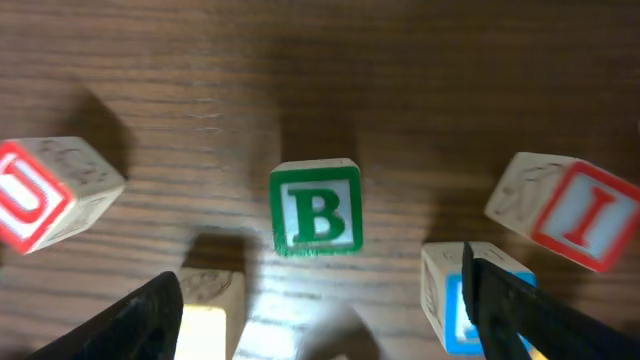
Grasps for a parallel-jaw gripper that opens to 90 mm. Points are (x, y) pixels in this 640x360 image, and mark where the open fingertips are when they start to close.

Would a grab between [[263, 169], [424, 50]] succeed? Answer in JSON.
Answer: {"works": false, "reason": "slips"}

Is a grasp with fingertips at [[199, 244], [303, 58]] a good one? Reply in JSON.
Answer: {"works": false, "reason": "slips"}

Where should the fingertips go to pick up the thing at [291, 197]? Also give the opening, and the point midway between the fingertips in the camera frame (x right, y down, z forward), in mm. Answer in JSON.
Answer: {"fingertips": [[253, 199], [384, 196]], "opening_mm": 53, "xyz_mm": [1, 8, 131]}

